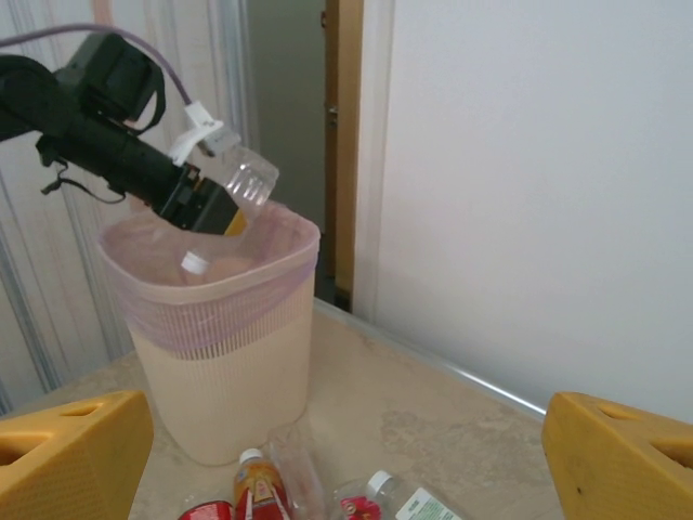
Is the pale pink bin @ (218, 359) less than 100 cm from where the fingers end? Answer yes or no.
yes

